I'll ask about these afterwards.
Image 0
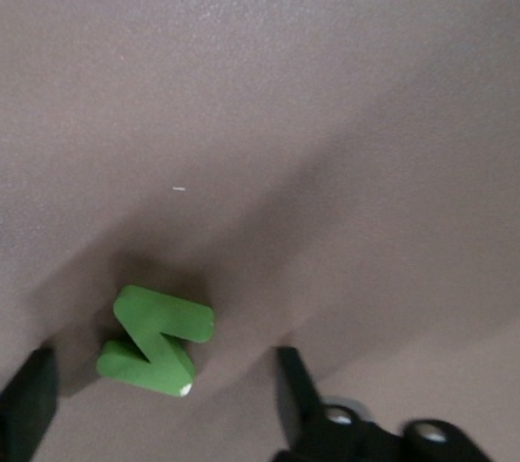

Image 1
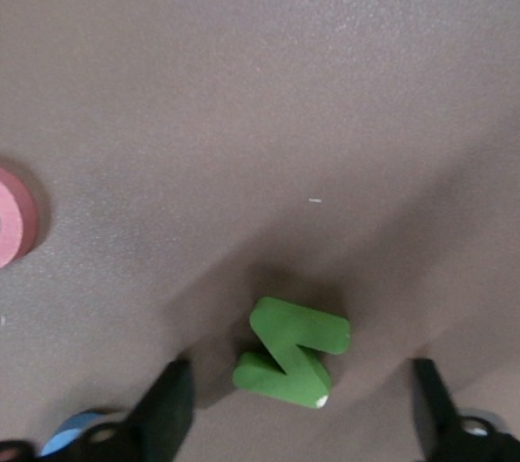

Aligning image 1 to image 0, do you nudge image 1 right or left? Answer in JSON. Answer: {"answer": "left"}
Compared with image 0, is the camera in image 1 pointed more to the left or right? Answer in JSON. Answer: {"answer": "left"}
